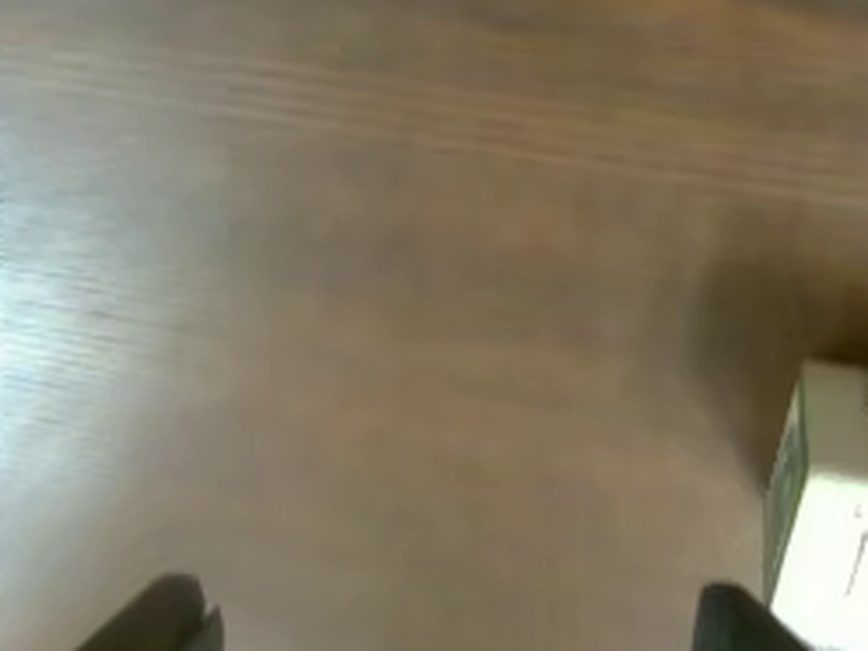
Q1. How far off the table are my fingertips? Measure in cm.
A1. 8.9 centimetres.

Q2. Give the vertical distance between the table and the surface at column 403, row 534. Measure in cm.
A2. 0.0 centimetres.

